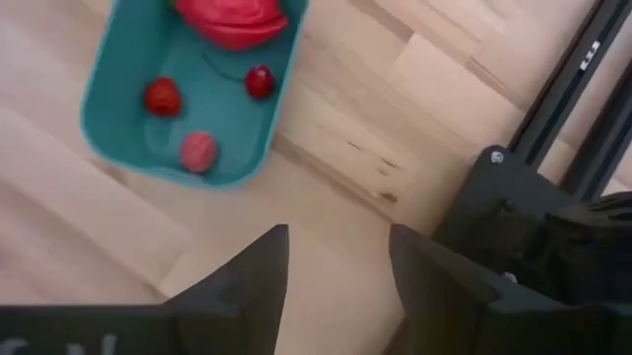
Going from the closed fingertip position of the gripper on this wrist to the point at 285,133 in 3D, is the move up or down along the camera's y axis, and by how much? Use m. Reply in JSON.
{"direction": "up", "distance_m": 0.054}

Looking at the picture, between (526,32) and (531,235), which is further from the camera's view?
(526,32)

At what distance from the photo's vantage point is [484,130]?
0.262 meters

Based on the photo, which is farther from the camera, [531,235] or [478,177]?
[478,177]

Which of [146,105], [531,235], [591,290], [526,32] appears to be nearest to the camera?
[591,290]

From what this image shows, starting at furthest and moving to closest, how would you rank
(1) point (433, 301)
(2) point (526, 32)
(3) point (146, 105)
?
(2) point (526, 32) > (3) point (146, 105) > (1) point (433, 301)

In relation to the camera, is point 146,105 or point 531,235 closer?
point 531,235

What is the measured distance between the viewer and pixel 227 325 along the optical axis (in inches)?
1.93

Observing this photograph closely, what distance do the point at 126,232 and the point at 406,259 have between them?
0.700ft

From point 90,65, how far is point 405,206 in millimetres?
260

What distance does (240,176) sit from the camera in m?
0.227

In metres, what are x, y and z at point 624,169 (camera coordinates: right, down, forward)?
(0.250, -0.008, 0.257)

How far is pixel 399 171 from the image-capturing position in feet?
0.830

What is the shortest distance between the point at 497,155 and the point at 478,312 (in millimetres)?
206

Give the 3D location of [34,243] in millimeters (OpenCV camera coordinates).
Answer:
(-197, 45, 224)

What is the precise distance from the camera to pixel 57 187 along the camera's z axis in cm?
22.8

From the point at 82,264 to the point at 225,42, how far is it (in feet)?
0.610

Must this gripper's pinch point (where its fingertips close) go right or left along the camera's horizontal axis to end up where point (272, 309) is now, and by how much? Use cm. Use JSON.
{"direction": "left", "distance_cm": 2.1}

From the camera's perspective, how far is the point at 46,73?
233 mm

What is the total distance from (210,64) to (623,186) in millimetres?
339

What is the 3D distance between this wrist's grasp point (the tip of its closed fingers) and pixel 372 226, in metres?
0.144

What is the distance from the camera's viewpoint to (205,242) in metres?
0.235

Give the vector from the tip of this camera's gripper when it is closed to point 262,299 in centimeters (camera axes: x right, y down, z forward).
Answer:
(-2.2, 0.7, -4.0)

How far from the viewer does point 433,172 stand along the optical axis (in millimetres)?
255

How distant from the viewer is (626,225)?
4.73 inches

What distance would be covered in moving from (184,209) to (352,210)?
125mm

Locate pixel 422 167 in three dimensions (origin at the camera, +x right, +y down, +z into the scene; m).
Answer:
(0.086, -0.010, 0.255)
